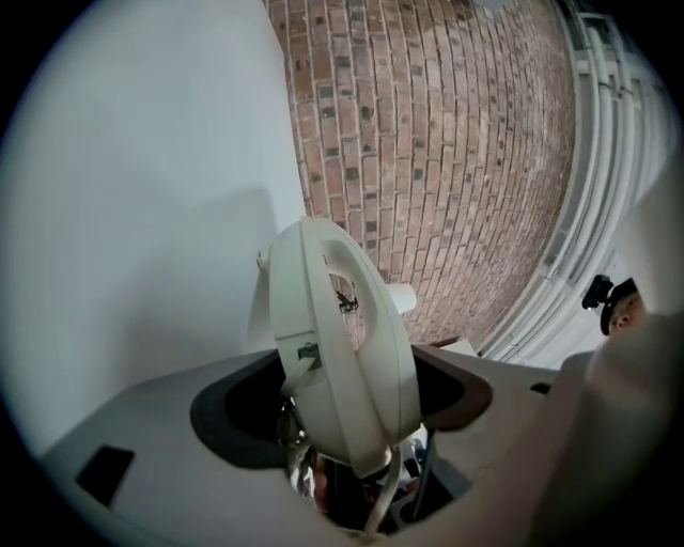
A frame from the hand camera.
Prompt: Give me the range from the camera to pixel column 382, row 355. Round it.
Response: Somewhere near 8 centimetres.

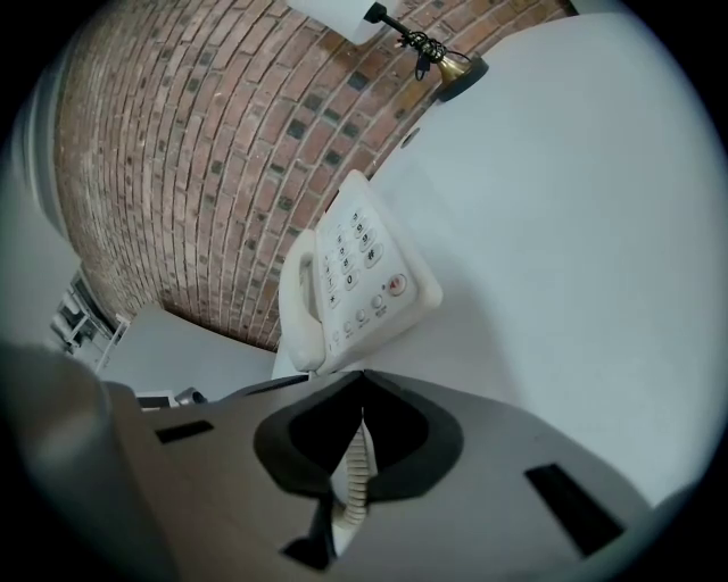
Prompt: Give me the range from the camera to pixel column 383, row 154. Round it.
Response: Somewhere near 37 centimetres.

